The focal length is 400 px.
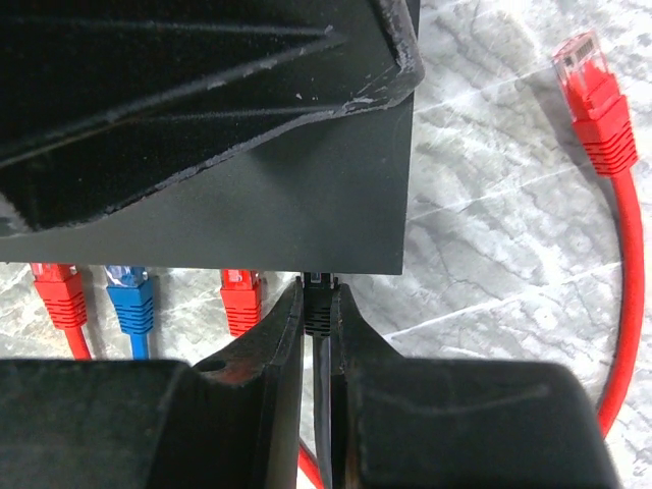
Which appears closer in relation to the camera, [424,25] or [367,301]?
[424,25]

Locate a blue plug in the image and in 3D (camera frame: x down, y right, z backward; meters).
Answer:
(129, 301), at (0.022, -0.077, -0.150)

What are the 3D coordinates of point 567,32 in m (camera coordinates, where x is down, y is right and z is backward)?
(-0.067, 0.075, -0.126)

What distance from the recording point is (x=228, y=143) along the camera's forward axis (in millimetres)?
72

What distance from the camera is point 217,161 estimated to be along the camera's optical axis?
2.85 inches

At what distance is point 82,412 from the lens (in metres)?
0.032

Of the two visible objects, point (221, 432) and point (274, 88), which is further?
point (274, 88)

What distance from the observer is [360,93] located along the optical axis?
8.0 cm

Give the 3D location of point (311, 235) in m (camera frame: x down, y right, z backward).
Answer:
(-0.002, -0.007, -0.127)

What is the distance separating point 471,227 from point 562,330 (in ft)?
0.179

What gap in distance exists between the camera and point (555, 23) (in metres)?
0.126

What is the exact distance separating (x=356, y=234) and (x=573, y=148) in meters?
0.080

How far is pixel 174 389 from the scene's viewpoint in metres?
0.033

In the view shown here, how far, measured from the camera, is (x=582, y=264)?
0.145 m

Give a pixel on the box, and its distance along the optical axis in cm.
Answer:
[255, 219], 12.6 cm

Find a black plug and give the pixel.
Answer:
(319,309)

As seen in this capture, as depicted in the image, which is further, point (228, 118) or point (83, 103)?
point (228, 118)

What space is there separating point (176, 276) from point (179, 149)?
0.345 ft

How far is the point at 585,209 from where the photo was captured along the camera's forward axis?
140 mm

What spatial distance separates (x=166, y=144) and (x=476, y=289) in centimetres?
12.3
